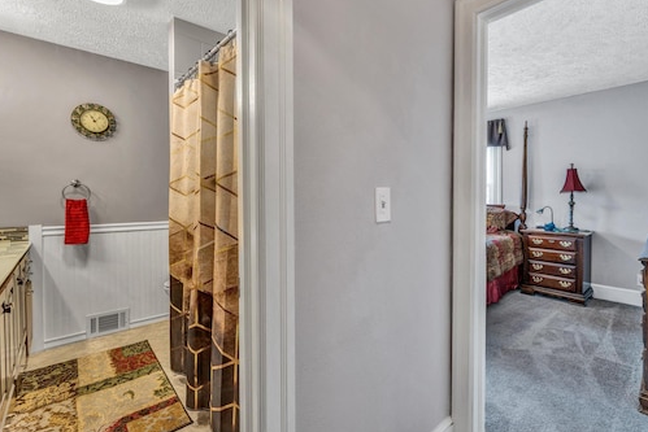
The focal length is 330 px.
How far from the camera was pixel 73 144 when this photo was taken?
2.87 meters

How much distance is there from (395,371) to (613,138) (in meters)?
3.89

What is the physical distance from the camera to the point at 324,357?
3.49 ft

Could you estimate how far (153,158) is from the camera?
3.23 metres

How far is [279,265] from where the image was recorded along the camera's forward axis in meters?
0.93

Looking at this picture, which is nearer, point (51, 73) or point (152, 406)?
point (152, 406)

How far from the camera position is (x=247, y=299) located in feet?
3.10

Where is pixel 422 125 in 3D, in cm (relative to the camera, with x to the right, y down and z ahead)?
(42, -38, 134)

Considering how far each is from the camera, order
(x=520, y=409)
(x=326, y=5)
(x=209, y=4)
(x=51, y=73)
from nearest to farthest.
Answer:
(x=326, y=5)
(x=520, y=409)
(x=209, y=4)
(x=51, y=73)

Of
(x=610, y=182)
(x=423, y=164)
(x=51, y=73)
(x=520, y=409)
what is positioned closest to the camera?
(x=423, y=164)

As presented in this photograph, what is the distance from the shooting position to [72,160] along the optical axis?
9.44 feet

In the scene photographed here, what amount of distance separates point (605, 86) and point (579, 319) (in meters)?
2.52

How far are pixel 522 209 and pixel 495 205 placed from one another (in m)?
0.35

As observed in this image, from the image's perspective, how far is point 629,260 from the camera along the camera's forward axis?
3.31 meters

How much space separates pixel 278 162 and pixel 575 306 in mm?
3828

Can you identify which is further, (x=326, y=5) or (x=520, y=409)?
(x=520, y=409)

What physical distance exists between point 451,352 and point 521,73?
9.43ft

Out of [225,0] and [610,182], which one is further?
[610,182]

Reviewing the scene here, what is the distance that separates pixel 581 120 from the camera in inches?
141

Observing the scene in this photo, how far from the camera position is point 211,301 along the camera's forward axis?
1.81 m

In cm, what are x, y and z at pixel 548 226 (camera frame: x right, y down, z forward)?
(270, 12, 372)

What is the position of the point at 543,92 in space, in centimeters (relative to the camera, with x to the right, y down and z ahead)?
(257, -144, 357)

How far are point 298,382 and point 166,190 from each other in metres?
2.80
